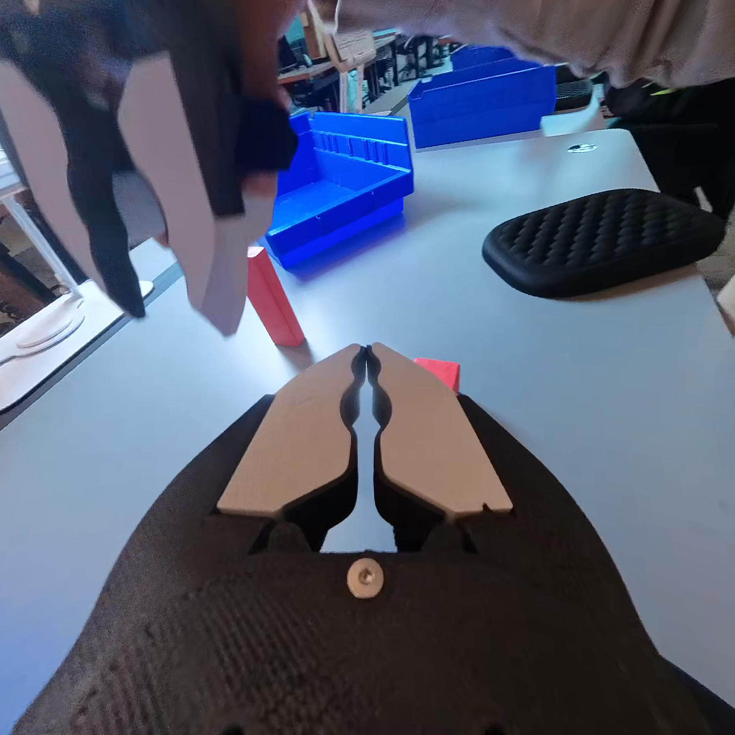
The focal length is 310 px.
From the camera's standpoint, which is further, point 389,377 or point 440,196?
point 440,196

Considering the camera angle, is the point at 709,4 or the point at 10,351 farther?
the point at 10,351

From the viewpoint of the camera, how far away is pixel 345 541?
0.556 ft

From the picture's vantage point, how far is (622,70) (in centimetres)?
19.4

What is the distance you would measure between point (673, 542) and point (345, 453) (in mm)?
171

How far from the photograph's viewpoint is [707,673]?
115 millimetres

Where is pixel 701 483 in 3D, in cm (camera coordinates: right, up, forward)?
(16.8, -5.8, 15.5)

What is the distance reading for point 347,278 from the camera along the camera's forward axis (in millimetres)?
346

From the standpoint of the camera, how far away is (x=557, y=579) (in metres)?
0.053

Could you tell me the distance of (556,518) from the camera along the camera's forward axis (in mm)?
63

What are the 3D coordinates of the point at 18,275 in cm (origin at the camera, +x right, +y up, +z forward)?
(-152.8, 40.4, 134.9)

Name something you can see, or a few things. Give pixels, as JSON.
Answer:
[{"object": "bin", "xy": [342, 191]}]

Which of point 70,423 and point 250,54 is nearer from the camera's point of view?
point 250,54

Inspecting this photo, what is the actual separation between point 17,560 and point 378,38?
18.519 ft

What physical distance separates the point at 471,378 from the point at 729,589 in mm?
149

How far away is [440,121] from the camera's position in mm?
668

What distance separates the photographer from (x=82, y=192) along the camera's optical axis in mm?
118

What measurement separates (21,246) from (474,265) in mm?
2181
